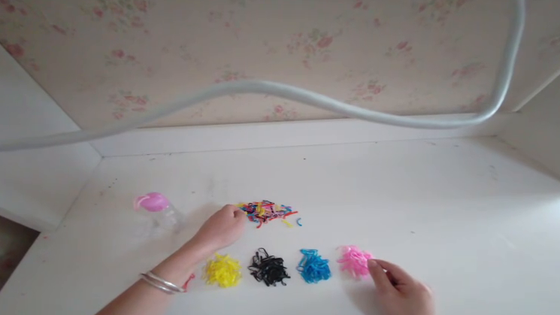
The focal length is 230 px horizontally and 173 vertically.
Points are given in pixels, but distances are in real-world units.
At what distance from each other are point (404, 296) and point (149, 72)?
663 millimetres

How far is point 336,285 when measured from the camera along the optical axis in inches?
13.78

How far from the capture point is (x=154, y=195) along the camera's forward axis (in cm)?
34.8

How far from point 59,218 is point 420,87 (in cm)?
92.8

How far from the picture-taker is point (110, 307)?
22.1cm

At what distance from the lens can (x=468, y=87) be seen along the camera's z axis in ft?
2.16

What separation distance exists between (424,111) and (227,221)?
68.0cm

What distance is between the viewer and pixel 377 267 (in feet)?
1.11

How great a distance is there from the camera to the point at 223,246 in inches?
13.08

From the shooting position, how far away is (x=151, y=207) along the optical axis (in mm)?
341

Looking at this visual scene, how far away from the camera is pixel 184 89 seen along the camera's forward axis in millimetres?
530

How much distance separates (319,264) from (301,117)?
0.47m

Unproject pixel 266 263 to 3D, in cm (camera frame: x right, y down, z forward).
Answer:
(-2.3, 23.9, 36.9)

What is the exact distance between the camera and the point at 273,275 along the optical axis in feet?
1.17

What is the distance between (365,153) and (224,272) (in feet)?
1.74

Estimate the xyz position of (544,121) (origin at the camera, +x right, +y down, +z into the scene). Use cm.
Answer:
(70.9, -12.2, 67.4)

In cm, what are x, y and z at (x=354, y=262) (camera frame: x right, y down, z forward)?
(12.9, 24.1, 37.8)
